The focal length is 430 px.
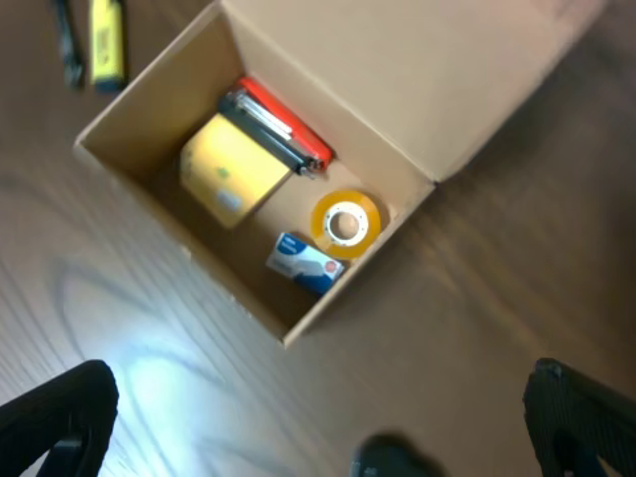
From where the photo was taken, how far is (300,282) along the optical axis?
1.101ft

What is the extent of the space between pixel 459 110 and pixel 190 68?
18.9 cm

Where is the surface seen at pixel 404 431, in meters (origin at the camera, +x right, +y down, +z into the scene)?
(0.067, 0.149, 0.332)

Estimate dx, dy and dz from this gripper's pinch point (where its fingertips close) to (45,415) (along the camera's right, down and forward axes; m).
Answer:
(-0.047, -0.003, -0.020)

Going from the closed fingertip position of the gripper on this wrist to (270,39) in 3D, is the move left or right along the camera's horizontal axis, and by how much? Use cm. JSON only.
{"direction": "left", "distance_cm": 2.9}

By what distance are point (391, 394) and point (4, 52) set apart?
46.7cm

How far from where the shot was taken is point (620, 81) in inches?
14.51

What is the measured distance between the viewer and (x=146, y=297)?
14.07 inches

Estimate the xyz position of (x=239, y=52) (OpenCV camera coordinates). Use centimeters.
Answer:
(-6.1, -14.5, 33.2)

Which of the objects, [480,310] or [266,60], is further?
[480,310]

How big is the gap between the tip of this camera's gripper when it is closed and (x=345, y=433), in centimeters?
26.7

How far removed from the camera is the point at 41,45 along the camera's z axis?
398mm

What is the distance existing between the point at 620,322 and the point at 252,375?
0.965 ft

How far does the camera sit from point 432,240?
0.355m

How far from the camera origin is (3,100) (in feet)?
1.285

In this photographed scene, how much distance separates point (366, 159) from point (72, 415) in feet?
0.865

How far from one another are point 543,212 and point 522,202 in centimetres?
1.9

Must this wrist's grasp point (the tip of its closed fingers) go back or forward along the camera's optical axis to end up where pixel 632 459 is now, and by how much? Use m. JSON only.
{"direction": "back", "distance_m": 0.034}

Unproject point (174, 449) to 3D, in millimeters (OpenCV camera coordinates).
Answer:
(-114, 167, 337)

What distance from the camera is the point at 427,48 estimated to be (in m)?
0.268

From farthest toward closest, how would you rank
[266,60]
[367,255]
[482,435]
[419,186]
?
[482,435]
[266,60]
[419,186]
[367,255]

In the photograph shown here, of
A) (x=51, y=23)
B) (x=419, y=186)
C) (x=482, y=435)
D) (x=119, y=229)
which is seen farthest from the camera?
(x=51, y=23)

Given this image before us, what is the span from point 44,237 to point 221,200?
0.163 metres

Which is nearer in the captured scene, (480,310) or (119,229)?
(480,310)

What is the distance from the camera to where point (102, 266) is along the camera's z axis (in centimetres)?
36.3

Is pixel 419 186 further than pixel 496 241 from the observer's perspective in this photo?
No

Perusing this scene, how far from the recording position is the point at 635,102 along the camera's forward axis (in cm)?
36.5
